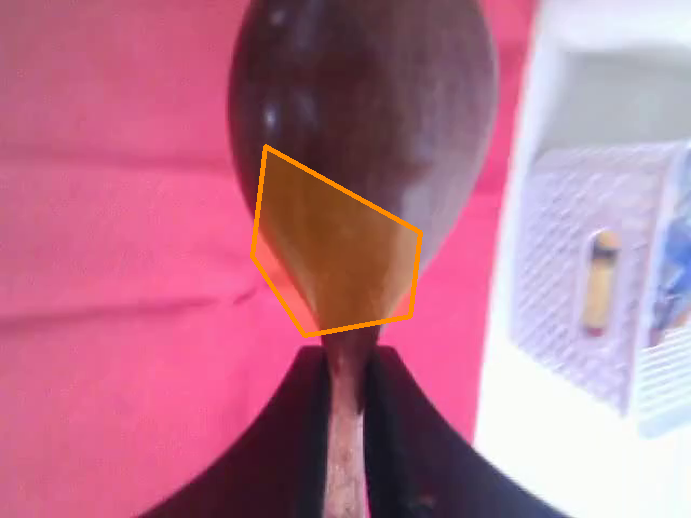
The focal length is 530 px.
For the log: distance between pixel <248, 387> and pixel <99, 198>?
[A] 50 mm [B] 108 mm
B
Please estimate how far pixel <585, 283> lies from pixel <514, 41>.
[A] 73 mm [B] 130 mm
B
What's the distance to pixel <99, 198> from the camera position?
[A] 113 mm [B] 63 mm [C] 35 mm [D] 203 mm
D
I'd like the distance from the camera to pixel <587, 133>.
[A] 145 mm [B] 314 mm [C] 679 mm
B
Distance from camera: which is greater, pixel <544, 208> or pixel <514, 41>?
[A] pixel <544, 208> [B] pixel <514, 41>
A
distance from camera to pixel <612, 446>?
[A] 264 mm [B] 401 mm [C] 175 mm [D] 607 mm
B
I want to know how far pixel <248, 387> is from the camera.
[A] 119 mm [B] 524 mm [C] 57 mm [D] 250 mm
D
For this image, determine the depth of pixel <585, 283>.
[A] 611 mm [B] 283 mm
B
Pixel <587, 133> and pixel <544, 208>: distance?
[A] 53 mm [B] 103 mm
A
